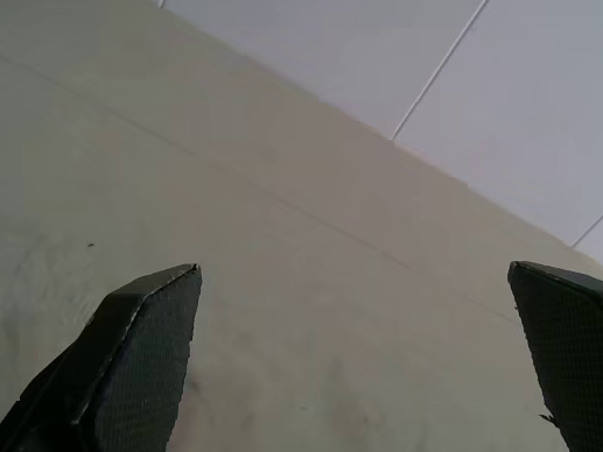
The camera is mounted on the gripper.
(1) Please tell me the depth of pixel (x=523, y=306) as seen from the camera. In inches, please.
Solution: 3.8 in from the camera.
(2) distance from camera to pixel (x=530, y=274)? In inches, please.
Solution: Somewhere near 3.6 in.
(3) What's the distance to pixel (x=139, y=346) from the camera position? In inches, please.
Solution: I'd estimate 2.8 in.
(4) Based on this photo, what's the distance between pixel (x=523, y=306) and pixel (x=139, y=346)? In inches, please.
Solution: Somewhere around 3.1 in.
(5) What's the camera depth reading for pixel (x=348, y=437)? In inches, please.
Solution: Somewhere near 8.5 in.
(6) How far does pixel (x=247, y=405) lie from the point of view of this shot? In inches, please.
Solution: Pixel (x=247, y=405) sits about 7.9 in away.
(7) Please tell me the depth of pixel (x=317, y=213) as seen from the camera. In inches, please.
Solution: The depth is 15.1 in.
